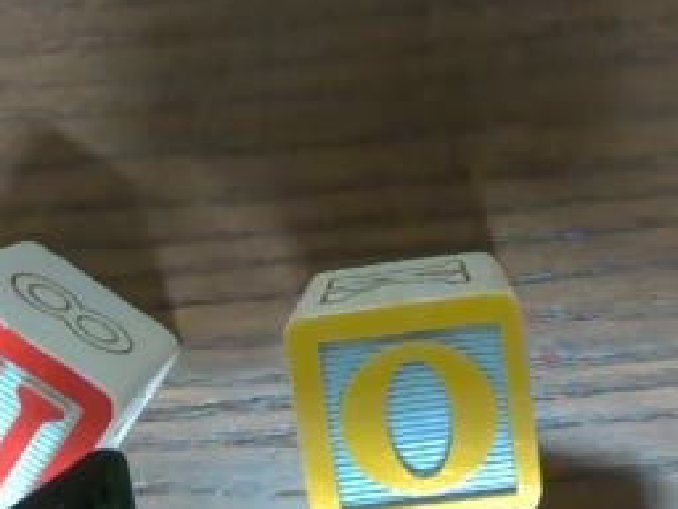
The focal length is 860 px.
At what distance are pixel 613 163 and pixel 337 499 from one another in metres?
0.065

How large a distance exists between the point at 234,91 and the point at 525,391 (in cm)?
6.3

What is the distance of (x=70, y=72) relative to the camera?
0.135 m

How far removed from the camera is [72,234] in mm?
139

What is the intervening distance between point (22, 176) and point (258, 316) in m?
0.043

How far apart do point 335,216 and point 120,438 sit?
46 mm

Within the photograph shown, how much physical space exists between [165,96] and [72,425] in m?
0.051

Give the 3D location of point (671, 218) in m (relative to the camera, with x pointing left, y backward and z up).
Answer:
(-0.052, -0.131, 0.006)

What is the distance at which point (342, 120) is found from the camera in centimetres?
13.3

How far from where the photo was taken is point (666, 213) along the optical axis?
0.131 metres

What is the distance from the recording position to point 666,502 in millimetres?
138

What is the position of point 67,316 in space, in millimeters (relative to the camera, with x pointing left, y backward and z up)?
(37, -123, -8)

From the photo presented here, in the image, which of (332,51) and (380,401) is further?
(332,51)

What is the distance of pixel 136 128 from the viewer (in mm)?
135

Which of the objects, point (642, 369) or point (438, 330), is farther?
point (642, 369)

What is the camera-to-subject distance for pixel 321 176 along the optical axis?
13.4 centimetres

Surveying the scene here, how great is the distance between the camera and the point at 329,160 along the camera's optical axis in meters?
0.134

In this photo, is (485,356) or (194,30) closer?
(485,356)

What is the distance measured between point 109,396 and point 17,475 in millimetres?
16

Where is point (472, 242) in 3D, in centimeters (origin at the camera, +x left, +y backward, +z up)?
(-2.1, -13.4, 0.2)

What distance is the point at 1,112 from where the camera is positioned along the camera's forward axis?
0.449 ft
